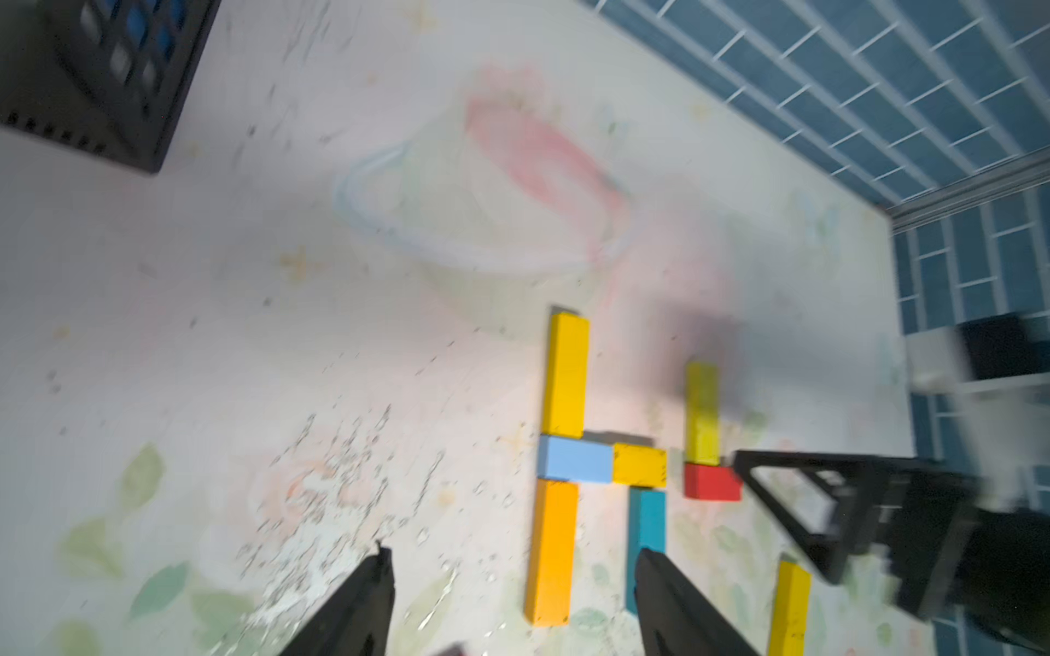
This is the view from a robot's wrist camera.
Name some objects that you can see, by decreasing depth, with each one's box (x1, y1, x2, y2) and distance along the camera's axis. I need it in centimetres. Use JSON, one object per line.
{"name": "light blue block", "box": [915, 220, 945, 255], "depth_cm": 60.0}
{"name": "light blue block", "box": [919, 254, 955, 329], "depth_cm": 57.9}
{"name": "light blue block", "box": [882, 170, 925, 198], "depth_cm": 57.2}
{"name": "light blue block", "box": [836, 134, 897, 176], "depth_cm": 52.3}
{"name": "light blue block", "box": [895, 133, 966, 186], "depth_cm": 51.2}
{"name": "light blue block", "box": [913, 87, 984, 141], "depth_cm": 46.3}
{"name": "yellow block", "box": [685, 361, 720, 466], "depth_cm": 34.5}
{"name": "yellow block", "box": [612, 443, 667, 488], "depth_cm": 30.0}
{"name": "light blue block", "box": [626, 487, 666, 615], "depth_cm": 30.0}
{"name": "yellow block", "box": [541, 313, 589, 438], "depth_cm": 28.2}
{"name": "light blue block", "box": [537, 435, 613, 484], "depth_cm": 27.6}
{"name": "yellow block", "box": [525, 479, 579, 626], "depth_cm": 25.4}

